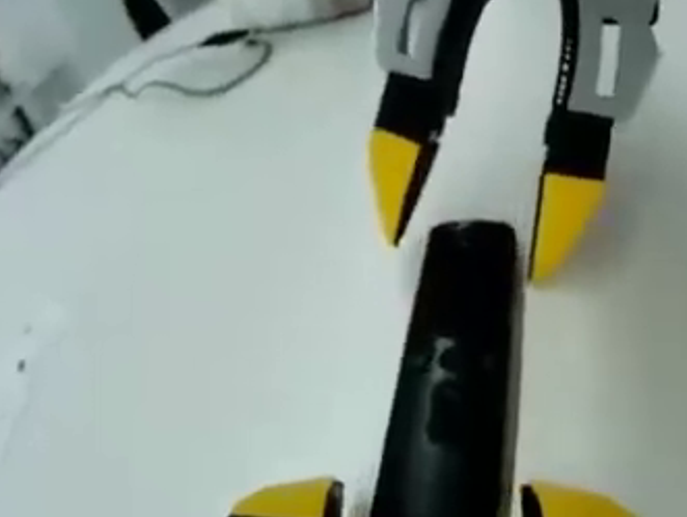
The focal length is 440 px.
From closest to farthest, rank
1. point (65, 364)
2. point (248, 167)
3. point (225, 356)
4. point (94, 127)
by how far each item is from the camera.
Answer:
point (225, 356) → point (65, 364) → point (248, 167) → point (94, 127)

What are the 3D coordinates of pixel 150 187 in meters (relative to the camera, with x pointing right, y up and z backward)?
(-0.168, 0.059, -0.350)

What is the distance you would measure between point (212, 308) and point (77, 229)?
0.219 meters

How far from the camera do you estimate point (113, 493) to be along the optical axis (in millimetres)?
178

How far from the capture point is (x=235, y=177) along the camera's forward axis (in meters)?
0.313

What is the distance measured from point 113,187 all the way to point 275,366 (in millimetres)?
288

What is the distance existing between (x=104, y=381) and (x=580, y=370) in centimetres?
24.8

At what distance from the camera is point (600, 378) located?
144 mm

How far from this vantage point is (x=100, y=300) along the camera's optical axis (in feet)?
0.901

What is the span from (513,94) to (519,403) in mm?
233

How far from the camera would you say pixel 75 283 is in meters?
0.299

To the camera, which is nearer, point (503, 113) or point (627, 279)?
point (627, 279)

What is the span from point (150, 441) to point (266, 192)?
0.559 feet

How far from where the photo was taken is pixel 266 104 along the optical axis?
0.384m

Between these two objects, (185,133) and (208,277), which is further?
(185,133)

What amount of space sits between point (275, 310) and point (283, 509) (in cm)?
13.6

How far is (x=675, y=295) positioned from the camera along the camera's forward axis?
152 millimetres

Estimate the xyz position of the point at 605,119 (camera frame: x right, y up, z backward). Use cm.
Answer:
(9.0, 5.0, -12.9)

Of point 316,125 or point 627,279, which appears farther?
point 316,125

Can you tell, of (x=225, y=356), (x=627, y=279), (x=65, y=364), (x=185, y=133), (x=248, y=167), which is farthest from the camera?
(x=185, y=133)

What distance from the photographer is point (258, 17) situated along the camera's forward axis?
581 millimetres

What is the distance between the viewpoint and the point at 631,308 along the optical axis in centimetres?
15.7

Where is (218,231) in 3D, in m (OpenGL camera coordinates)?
(-0.081, 0.017, -0.276)
